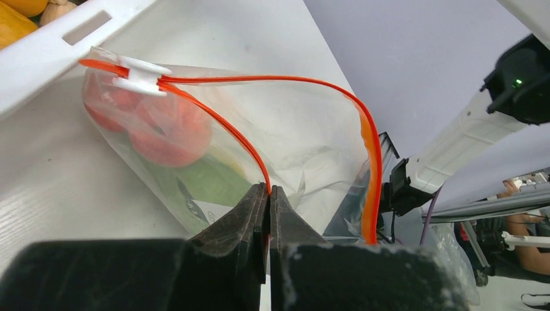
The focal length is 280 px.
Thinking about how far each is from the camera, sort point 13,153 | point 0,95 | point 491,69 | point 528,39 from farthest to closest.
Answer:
point 491,69
point 528,39
point 13,153
point 0,95

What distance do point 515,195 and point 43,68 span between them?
3.116 ft

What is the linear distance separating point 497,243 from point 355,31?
1238 millimetres

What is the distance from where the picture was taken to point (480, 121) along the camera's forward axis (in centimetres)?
39.5

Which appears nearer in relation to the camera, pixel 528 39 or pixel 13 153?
pixel 13 153

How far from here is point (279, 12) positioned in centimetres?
63.2

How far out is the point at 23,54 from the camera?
14.2 centimetres

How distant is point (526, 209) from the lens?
69.9cm

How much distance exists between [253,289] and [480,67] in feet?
2.634

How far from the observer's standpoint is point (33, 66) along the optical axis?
5.63 inches

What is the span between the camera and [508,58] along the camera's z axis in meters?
0.362

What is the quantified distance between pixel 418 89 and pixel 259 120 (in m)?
0.506

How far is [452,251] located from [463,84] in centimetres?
52.6

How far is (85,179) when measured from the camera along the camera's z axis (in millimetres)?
271

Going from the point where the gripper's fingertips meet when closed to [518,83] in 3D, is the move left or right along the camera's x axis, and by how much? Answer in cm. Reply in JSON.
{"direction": "right", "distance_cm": 29.6}

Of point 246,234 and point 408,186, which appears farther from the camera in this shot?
point 408,186

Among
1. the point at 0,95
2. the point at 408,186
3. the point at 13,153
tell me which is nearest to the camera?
the point at 0,95

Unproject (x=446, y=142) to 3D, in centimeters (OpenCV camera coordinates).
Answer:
(27.0, -2.7, 45.1)

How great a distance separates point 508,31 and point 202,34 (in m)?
0.655

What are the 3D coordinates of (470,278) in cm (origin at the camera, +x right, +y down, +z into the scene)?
(59.5, 37.1, 86.3)

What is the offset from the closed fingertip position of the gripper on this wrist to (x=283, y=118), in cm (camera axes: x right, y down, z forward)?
(1.4, -9.0, 36.5)

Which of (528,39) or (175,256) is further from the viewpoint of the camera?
(528,39)

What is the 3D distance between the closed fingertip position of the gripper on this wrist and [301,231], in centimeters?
6.6

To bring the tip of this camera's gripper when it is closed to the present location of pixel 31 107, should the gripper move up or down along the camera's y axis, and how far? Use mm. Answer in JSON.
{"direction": "up", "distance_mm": 64}

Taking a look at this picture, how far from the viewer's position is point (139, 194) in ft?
0.993

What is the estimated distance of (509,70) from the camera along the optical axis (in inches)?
13.91

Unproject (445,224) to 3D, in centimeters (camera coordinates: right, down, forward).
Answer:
(54.5, 21.5, 91.0)
